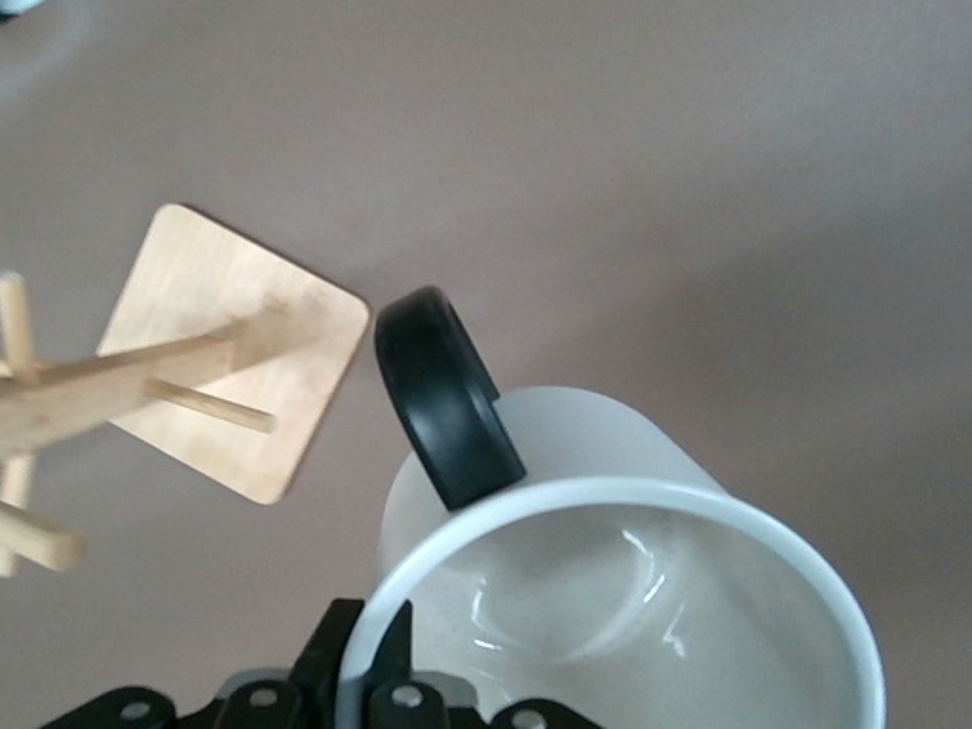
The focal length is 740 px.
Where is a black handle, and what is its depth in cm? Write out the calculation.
Pixel: (443, 390)
Edges: (397, 303), (491, 491)
Size in pixels = √((491 − 397)² + (491 − 303)²) = 210 px
Physical size ≈ 3.6 cm
Depth = focal length × physical size / size in pixels = 740 × 3.6 / 210 = 12.7 cm
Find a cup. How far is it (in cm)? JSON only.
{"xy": [578, 568], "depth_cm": 20.2}
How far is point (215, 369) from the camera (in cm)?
47.0
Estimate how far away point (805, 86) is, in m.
0.441
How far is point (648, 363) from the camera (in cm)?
47.7
